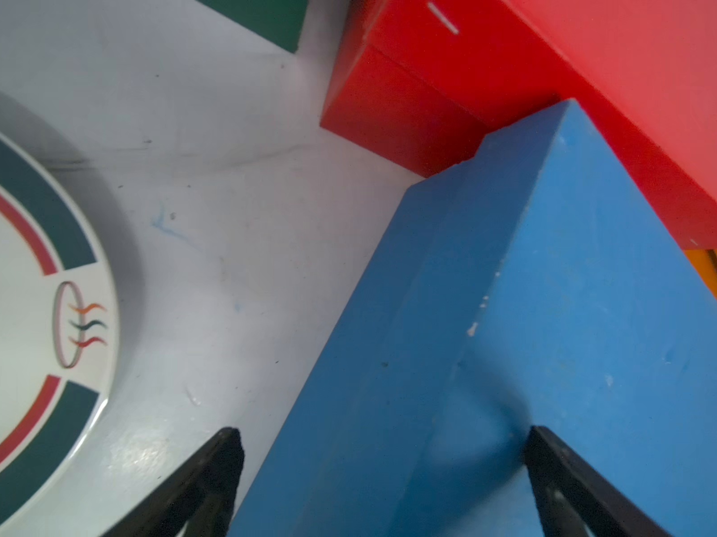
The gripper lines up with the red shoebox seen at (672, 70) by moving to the right.
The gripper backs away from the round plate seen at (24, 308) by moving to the right.
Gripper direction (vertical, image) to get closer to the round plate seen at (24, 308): up.
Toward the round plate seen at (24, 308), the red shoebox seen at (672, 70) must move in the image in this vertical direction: down.
